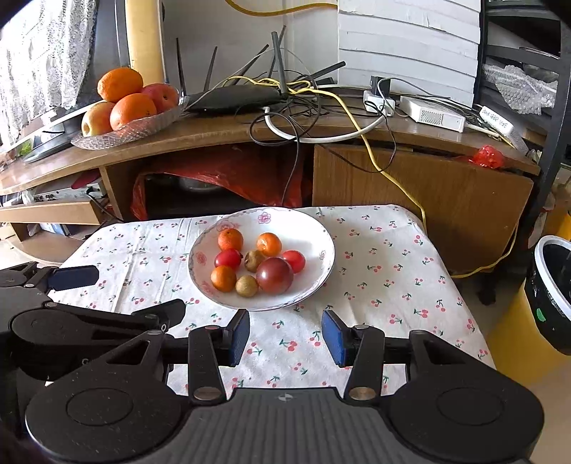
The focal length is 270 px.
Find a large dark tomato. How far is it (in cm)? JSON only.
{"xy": [274, 274], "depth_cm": 28.5}
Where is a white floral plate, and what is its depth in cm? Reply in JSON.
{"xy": [298, 231], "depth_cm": 37.0}
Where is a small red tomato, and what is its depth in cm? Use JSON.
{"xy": [296, 260], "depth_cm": 31.5}
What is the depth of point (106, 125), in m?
0.344
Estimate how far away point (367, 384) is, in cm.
6.1
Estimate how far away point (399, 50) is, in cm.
47.6
